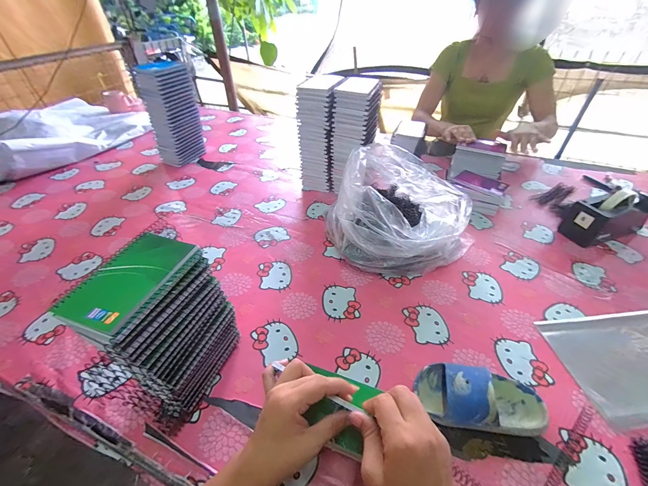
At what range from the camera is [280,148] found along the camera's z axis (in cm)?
111.5

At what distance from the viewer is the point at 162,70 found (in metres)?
0.82

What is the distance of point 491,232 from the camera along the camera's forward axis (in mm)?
732

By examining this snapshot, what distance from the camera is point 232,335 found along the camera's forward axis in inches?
18.44

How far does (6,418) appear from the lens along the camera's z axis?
1.15 meters

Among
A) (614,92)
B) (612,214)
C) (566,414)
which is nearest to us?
(566,414)

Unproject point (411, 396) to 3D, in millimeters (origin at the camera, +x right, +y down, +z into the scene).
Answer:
(83, 146, 272)

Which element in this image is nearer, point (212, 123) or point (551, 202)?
point (551, 202)

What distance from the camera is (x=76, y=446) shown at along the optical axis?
1157 millimetres

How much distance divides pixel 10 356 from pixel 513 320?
0.88 metres

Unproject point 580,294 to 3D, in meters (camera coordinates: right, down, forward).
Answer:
(0.524, 0.104, 0.583)

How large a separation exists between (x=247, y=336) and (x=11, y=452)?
4.238 feet

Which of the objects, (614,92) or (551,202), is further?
(614,92)

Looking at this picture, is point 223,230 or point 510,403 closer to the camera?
point 510,403

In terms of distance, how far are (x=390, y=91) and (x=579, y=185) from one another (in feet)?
3.56

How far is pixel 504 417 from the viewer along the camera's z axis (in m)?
0.40

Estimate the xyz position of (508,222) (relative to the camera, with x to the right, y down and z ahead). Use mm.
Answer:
(490, -53, 760)

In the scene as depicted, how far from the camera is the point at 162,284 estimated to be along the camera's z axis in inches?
12.43

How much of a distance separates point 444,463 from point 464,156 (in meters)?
0.85

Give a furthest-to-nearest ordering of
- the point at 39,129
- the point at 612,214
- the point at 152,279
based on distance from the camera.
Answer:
the point at 39,129
the point at 612,214
the point at 152,279

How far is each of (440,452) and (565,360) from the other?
1.305 feet

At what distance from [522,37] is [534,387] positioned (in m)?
1.39

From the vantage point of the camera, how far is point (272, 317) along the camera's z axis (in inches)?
21.26
